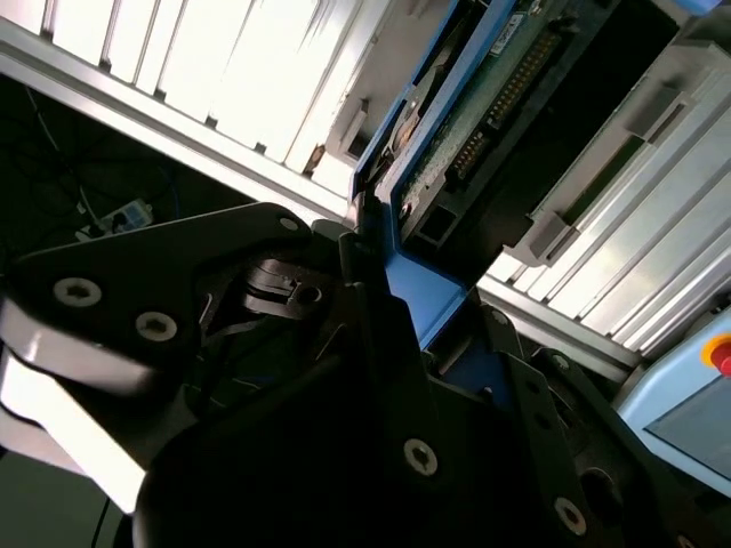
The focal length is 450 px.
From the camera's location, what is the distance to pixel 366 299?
3.71 inches

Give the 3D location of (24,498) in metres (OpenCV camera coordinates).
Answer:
(-0.914, 0.611, 1.205)

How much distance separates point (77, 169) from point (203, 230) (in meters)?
1.362

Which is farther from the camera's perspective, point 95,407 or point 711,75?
point 711,75

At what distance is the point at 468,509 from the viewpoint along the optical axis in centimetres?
6.9

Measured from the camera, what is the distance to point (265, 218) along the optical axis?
10.8 centimetres

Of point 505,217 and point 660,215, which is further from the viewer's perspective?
point 660,215

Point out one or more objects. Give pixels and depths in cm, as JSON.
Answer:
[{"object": "table slats", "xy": [230, 69], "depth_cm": 31.7}]

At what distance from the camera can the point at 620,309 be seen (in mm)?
414

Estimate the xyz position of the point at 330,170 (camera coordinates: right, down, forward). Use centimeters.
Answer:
(-2.6, -7.9, 35.4)

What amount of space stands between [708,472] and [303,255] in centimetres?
56.4

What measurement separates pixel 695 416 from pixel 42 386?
1.744 feet

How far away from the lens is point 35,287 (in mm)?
66

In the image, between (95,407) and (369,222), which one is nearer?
(95,407)

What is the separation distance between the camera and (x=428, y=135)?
0.147 meters

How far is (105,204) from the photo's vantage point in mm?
1254

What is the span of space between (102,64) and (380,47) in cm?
19.8

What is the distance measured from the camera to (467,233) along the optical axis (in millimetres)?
124
